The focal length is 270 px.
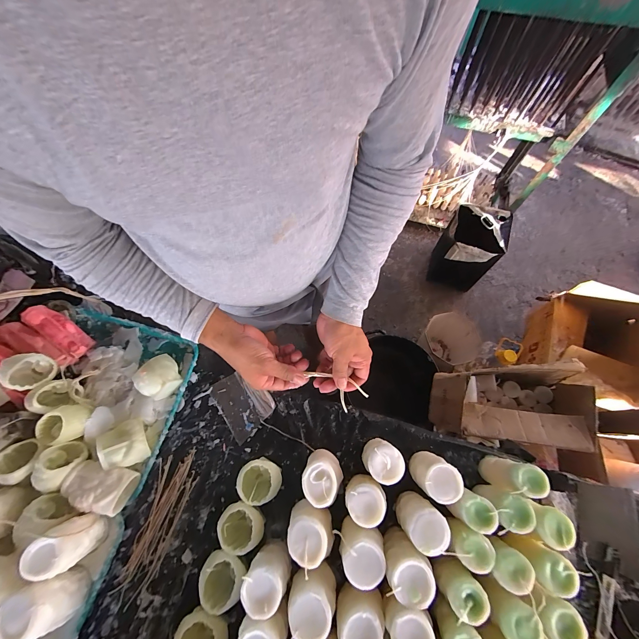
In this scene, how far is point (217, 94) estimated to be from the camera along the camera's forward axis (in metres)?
0.165

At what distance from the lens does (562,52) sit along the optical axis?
839mm

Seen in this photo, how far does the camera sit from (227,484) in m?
0.536

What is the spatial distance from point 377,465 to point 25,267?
90.7cm

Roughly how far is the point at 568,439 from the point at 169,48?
1083 mm

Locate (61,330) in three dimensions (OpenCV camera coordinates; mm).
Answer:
(-589, 25, 620)

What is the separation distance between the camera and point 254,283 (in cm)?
33.9

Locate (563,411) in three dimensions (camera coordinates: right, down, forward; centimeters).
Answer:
(75.4, 28.3, 83.8)

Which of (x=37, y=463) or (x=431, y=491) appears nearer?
(x=431, y=491)

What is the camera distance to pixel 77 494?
47.4 centimetres

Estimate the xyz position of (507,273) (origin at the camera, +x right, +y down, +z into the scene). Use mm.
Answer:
(987, -241, 1425)

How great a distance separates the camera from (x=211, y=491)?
53.1cm

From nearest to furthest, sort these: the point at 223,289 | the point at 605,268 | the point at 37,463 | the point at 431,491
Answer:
the point at 223,289 → the point at 431,491 → the point at 37,463 → the point at 605,268

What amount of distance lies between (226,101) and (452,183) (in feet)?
4.986

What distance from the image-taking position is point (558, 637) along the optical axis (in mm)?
364

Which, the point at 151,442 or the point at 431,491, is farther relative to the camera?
the point at 151,442

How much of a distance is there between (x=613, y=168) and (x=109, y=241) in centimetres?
233.8

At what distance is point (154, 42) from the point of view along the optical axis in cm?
13.9

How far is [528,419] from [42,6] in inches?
43.35

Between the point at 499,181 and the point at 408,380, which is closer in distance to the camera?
the point at 408,380

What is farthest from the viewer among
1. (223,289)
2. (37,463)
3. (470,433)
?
(470,433)

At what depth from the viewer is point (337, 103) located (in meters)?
0.189

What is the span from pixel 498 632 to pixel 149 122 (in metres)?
0.669
